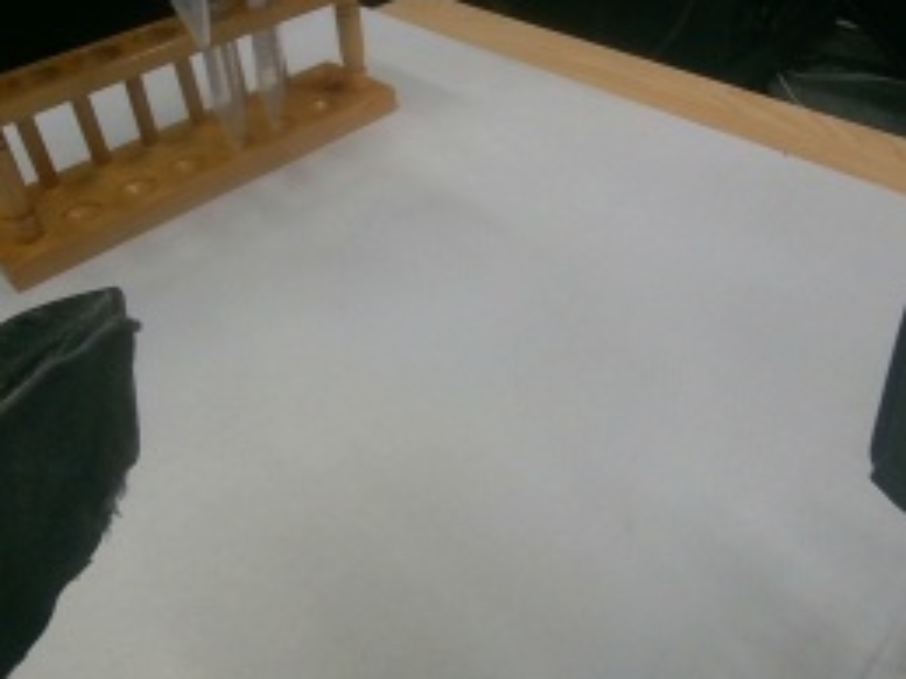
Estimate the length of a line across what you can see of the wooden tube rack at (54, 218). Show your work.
Physical size ~ 9.0 cm
Opposite edges: (145, 26), (203, 202)
Size in the image = sqrt((203 - 145)**2 + (202 - 26)**2) = 185 px
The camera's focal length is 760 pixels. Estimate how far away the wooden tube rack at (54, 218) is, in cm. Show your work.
Distance from the camera = focal length * physical size / size in the image = 760 * 9.0 / 185 = 37.0 cm
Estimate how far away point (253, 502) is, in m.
0.254
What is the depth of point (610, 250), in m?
0.350
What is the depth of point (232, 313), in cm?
33.0
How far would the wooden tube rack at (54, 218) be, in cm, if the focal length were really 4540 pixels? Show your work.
Distance from the camera = focal length * physical size / size in the image = 4540 * 9.0 / 185 = 220.9 cm
